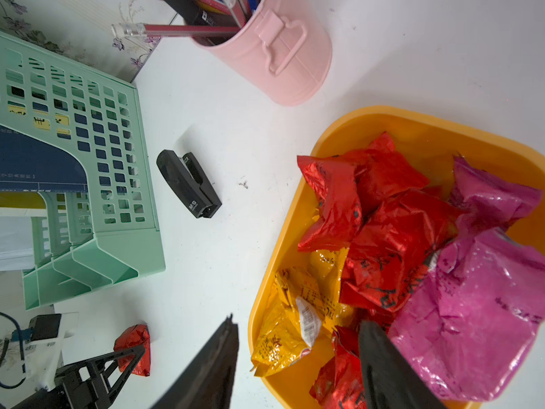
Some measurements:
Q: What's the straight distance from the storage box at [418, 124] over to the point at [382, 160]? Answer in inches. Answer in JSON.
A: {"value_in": 1.5}
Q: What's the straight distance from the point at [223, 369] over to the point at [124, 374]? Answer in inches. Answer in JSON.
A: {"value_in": 15.9}
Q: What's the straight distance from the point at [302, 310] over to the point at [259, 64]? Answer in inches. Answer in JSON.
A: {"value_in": 7.3}
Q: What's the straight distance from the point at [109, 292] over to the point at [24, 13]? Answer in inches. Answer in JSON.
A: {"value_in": 17.1}
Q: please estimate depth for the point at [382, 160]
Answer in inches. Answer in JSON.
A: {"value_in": 7.1}
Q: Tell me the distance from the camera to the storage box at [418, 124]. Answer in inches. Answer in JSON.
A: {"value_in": 5.7}
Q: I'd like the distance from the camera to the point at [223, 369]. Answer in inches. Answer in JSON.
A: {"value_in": 3.2}
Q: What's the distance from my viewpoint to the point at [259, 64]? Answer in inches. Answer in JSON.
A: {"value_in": 7.5}
